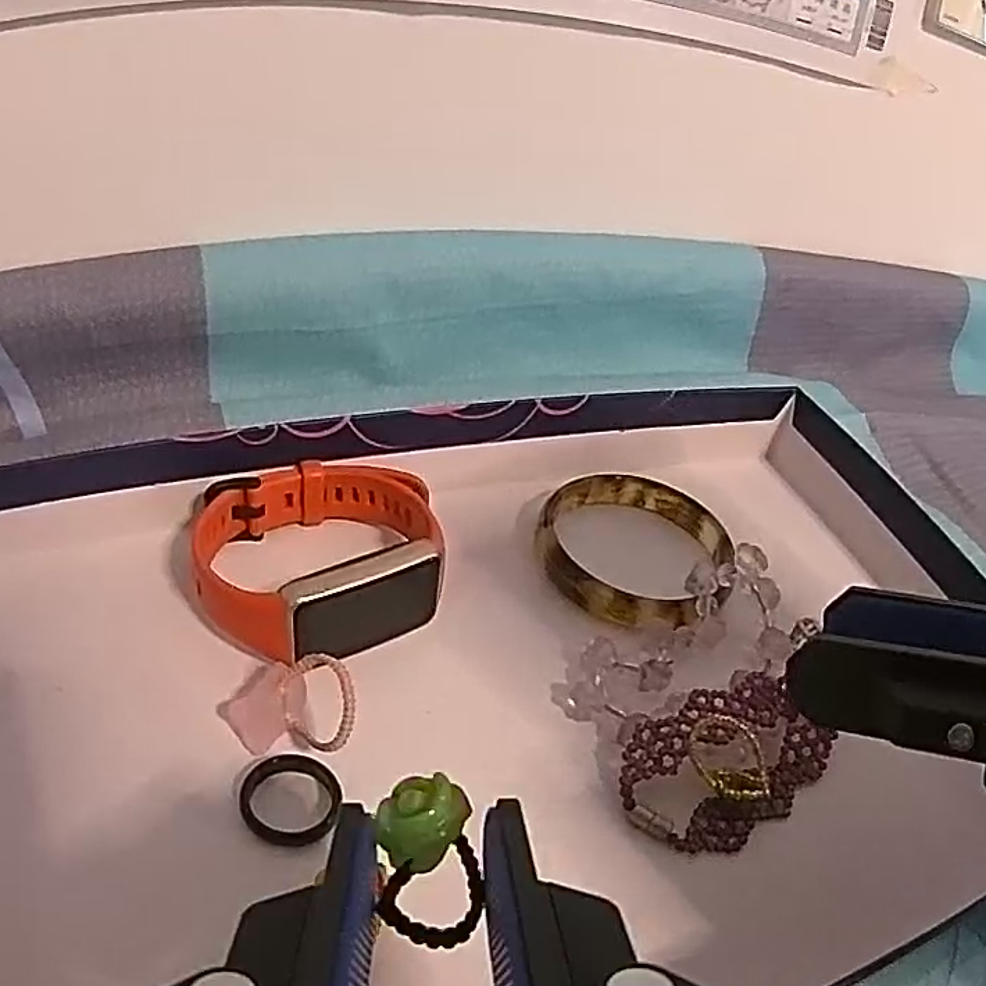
Suppose the green charm at (418,822) and the orange watch at (342,610) were shifted, keeping their distances from the camera, so it looked straight through both. Which would be in front, the green charm at (418,822) or the orange watch at (342,610)?
Answer:
The green charm
If rows were numbered upward starting from the bottom edge, which of the orange watch at (342,610) or the green charm at (418,822) would be in a lower-numbered row?
Answer:
The green charm
First claim: the orange watch at (342,610) is closer to the camera than the green charm at (418,822). Second claim: the green charm at (418,822) is closer to the camera than the orange watch at (342,610). Which should be rejected, the second claim or the first claim?
Answer:
The first claim
If this photo were rotated a quarter turn clockwise, which part would the shallow white-lined tray at (71,854) end up in, top or bottom?
Answer:
Top
